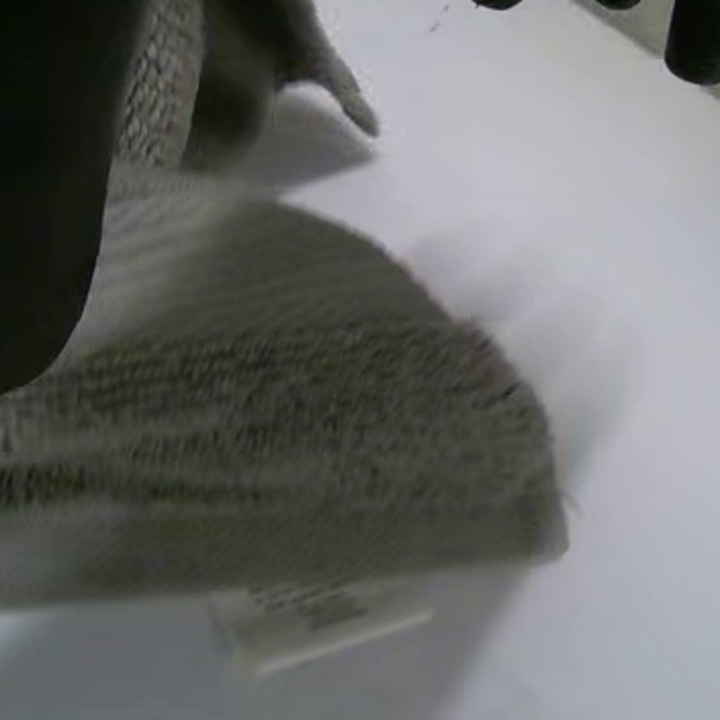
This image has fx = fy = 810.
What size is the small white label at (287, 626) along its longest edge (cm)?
approximately 4.8 cm
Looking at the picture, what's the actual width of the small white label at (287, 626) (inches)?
approximately 0.6 in
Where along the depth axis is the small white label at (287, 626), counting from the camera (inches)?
approximately 6.7 in
